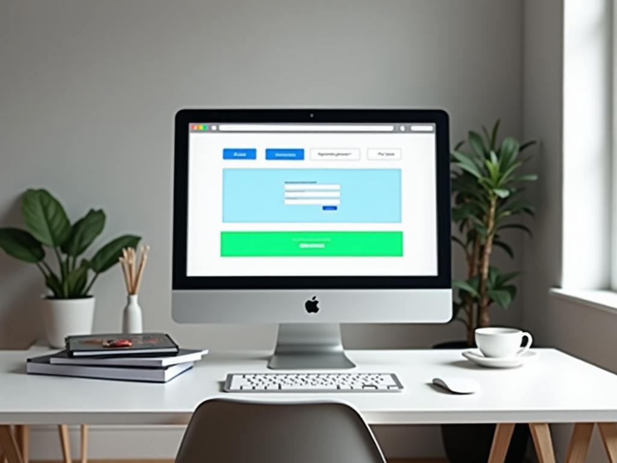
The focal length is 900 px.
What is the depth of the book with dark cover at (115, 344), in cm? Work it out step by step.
Edges: (65, 346), (176, 342)
Real span ≈ 23.3 cm
Apparent span = √((176 - 65)² + (346 - 342)²) = 111 px
Depth = focal length × real span / apparent span = 900 × 23.3 / 111 = 188.9 cm
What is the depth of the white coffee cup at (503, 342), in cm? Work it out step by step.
Edges: (475, 341), (532, 341)
Real span ≈ 12.6 cm
Apparent span = 532 - 475 = 57 px
Depth = focal length × real span / apparent span = 900 × 12.6 / 57 = 198.9 cm
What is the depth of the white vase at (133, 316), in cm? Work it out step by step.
Edges: (132, 294), (132, 333)
Real span ≈ 12.5 cm
Apparent span = 333 - 294 = 39 px
Depth = focal length × real span / apparent span = 900 × 12.5 / 39 = 288.5 cm
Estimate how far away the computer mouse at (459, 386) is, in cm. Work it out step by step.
Edges: (432, 384), (479, 384)
Real span ≈ 8.7 cm
Apparent span = 479 - 432 = 47 px
Depth = focal length × real span / apparent span = 900 × 8.7 / 47 = 166.6 cm
